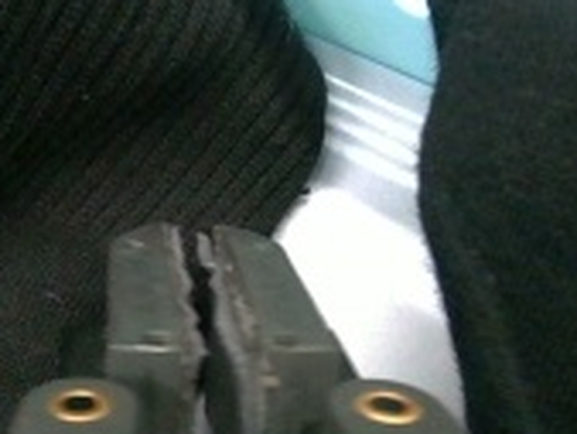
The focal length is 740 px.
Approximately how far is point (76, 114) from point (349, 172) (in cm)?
4.7

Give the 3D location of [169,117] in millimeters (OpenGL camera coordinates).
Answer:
(-18, 15, -112)

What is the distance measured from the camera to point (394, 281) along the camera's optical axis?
11.8 centimetres

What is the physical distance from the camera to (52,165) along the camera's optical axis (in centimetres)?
10.9

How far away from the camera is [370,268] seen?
119 millimetres

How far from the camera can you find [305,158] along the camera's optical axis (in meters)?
0.12

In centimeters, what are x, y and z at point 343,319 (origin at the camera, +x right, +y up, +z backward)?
(0.8, -1.5, -11.5)

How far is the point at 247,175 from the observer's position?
116 mm

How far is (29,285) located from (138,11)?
0.04 metres

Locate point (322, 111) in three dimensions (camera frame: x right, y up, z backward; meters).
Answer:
(0.005, 0.018, -0.129)

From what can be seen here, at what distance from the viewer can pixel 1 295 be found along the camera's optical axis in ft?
0.35

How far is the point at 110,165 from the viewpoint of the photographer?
0.11 metres

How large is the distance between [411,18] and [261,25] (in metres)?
0.03

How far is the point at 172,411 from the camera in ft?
0.23

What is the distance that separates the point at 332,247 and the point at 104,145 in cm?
3.9

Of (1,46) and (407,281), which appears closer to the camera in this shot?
(1,46)

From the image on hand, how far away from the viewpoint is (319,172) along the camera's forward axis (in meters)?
0.13

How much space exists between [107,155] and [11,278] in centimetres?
2.4
